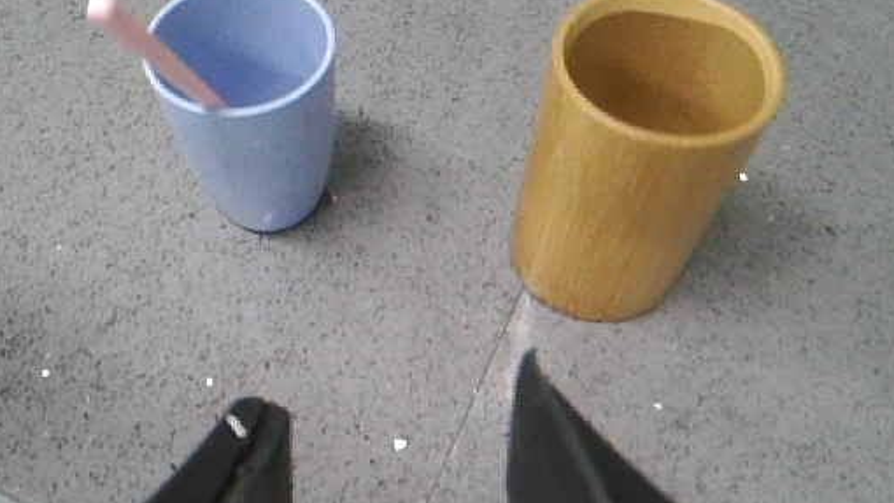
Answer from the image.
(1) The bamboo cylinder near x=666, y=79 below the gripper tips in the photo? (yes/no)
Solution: No.
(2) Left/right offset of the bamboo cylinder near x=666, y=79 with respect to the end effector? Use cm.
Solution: That's 11.5 centimeters right.
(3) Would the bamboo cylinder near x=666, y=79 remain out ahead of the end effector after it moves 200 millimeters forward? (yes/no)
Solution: Yes.
